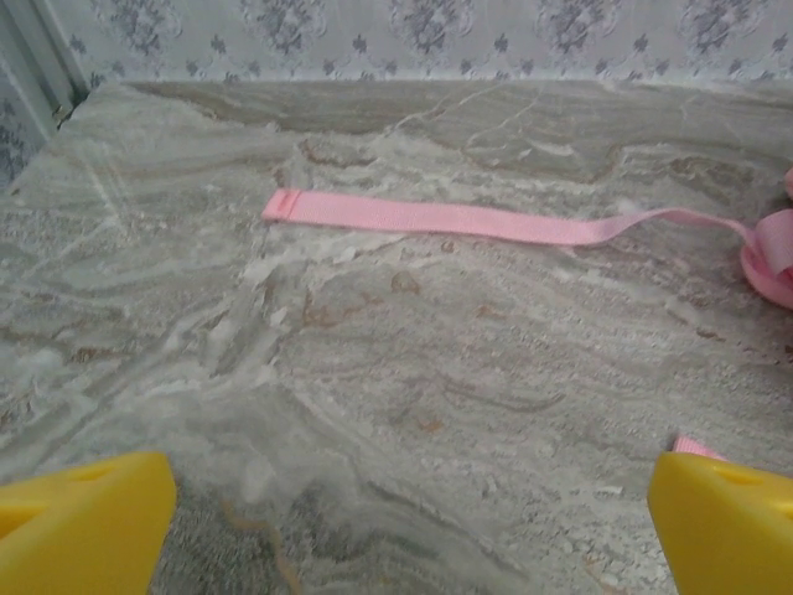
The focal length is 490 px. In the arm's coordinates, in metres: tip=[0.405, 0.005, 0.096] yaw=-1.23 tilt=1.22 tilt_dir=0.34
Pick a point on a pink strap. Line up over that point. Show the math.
Pink strap: pixel (766, 254)
Going straight down, the gripper lands at: (407, 588)
Gap right in the image ≈ 0.171 m
Gap up in the image ≈ 0.136 m
Image right, in the arm's axes = (cos(yaw), sin(yaw)) = (cos(-1.23), sin(-1.23)) = (0.334, -0.942)
Image up, in the arm's axes = (-sin(yaw), cos(yaw)) = (0.942, 0.334)
Move = gap right × image right + gap up × image up = 0.171 × (0.334, -0.942) + 0.136 × (0.942, 0.334) = (0.185, -0.116) m
Target = tip + move = (0.405, 0.005) + (0.185, -0.116) = (0.590, -0.111) m
Length of the move = √(0.185² + (-0.116)²) = 0.218 m
Lined up to begin with (within 0.02 m)? 0.218 ≥ 0.02, so no
